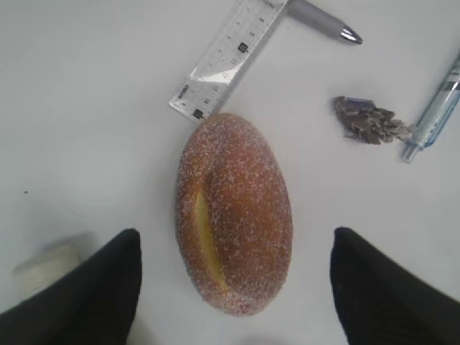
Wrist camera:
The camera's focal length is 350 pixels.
Gripper pointing at the bread with under 3 centimeters of offset from its axis?
=> yes
Along the gripper's pointing direction, would the bread lie beyond a 10 centimeters advance?
=> no
